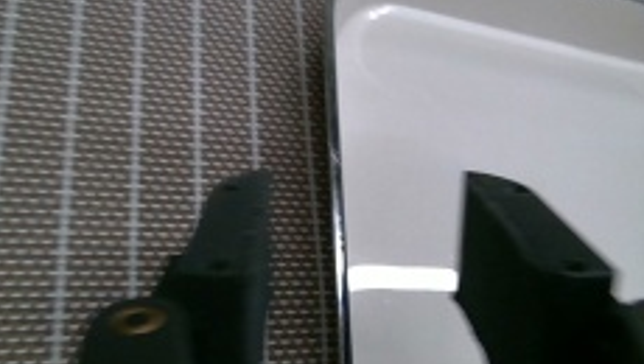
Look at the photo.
Of the mat at (99, 60) and the tray at (558, 130), the one sitting further away is the tray.
Of the surface at (32, 35) and the surface at (480, 4), the one sitting further away is the surface at (480, 4).
Of the surface at (29, 189) and the surface at (317, 147), the one sitting further away is the surface at (317, 147).
The 3D distance between the surface at (29, 189) and the mat at (99, 60) comes to 1.2 inches.
A straight line from the tray at (558, 130) to the surface at (191, 191) would be 4.2 inches long.
The image puts the surface at (197, 214) at a depth of 4.9 inches.
The surface at (191, 191) is at a depth of 4.9 inches.
